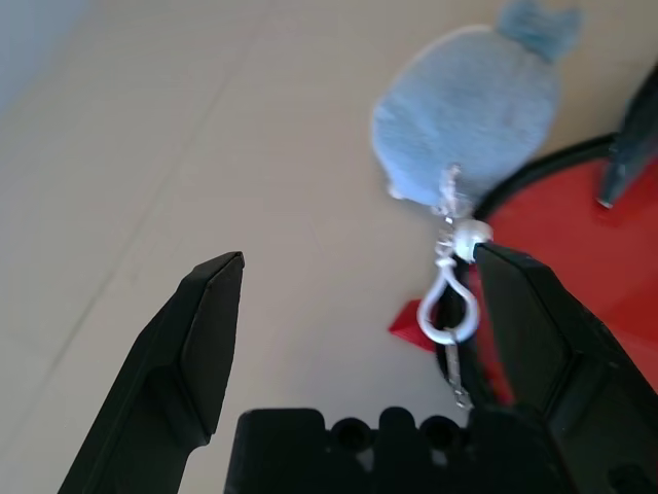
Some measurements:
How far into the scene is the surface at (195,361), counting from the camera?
Roughly 8.3 centimetres.
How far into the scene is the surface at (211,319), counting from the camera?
Roughly 9.5 centimetres.
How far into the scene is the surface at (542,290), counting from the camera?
Roughly 8.8 centimetres.
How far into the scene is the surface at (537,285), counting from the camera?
Roughly 8.9 centimetres.
